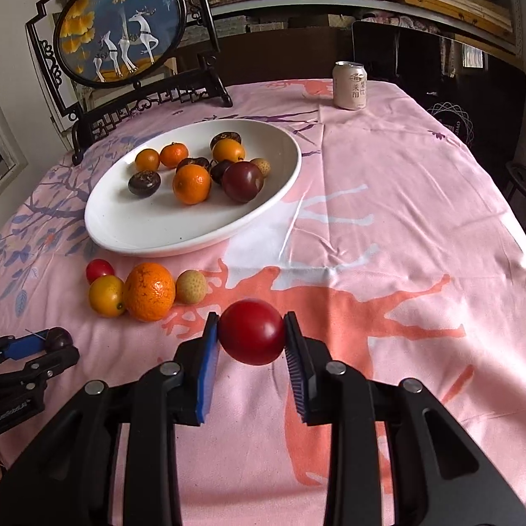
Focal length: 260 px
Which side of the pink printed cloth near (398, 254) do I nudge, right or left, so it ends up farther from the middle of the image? left
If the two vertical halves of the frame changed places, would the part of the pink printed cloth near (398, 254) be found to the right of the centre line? no
